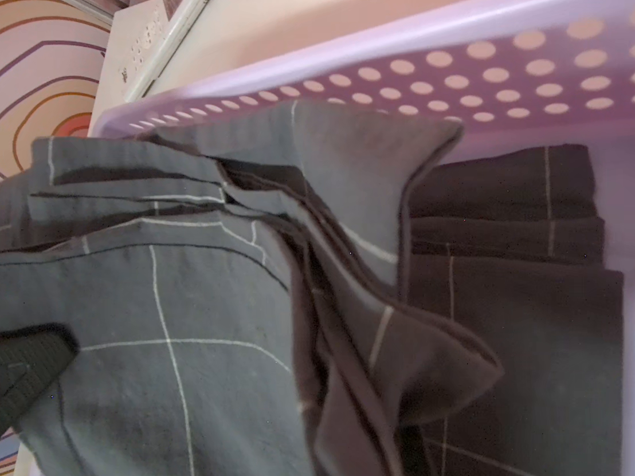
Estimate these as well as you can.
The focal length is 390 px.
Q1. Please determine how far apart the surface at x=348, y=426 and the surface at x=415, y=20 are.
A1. 11.1cm

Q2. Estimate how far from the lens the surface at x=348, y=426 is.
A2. 7.5cm

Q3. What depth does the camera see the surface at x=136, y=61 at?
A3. 44.1cm

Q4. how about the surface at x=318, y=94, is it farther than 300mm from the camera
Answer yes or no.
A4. no

